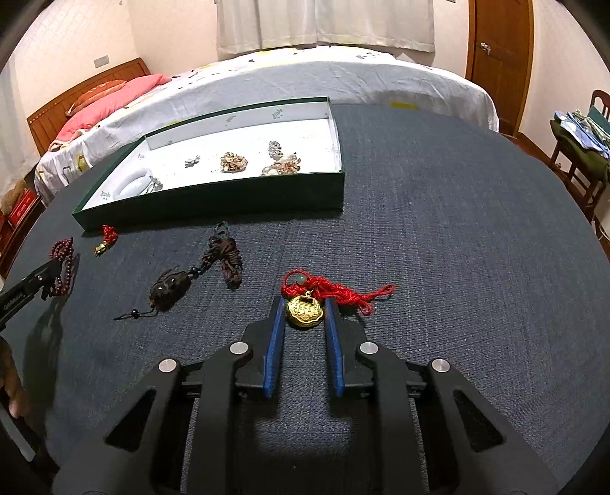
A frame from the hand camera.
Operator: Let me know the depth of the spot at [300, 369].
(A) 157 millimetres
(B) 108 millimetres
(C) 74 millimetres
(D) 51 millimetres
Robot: (B)
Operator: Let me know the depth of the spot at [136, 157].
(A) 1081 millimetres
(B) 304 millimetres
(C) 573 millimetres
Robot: (B)
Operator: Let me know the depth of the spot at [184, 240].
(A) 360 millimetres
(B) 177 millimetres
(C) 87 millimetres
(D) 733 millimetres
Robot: (B)
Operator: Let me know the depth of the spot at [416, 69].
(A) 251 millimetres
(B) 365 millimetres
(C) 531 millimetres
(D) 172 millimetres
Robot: (B)
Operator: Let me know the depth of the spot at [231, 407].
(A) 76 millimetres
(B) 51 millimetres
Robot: (B)
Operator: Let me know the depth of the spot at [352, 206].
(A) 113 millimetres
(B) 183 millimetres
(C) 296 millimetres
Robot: (B)
